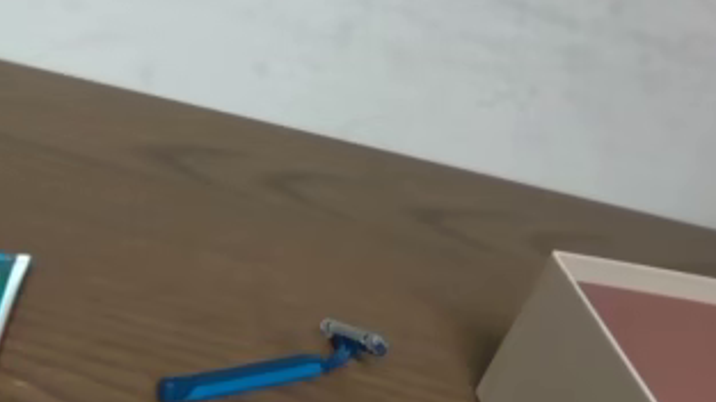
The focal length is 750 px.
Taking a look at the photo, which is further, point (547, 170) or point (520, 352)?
point (547, 170)

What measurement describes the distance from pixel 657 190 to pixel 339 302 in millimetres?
387

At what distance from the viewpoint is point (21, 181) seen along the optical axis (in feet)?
1.410

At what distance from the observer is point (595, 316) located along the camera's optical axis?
0.314 m

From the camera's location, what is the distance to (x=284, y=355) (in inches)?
14.78

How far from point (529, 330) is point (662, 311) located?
73mm

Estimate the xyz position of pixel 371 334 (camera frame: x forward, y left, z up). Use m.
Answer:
(0.391, -0.006, -0.070)

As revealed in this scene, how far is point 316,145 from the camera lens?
0.613m

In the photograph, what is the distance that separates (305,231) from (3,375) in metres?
0.227

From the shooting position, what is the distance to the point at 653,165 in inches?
26.89

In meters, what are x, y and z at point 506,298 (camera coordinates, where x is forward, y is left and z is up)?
(0.495, -0.094, -0.063)

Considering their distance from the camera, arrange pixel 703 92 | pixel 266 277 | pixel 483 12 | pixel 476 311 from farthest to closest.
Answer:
1. pixel 703 92
2. pixel 483 12
3. pixel 476 311
4. pixel 266 277

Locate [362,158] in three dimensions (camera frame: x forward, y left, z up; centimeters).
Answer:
(61.8, -0.2, 3.4)

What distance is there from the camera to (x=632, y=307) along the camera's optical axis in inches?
14.86

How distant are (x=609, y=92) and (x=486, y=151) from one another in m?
0.107

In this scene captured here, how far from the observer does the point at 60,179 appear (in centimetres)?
44.6

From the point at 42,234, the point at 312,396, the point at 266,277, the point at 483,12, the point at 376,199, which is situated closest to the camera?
the point at 312,396

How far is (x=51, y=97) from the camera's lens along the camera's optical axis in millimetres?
538

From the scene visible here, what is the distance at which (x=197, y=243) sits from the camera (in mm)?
436

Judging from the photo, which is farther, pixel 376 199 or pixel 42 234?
pixel 376 199

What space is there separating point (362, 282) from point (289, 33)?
9.01 inches

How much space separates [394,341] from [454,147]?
0.274 m

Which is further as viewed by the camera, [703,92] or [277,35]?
[703,92]
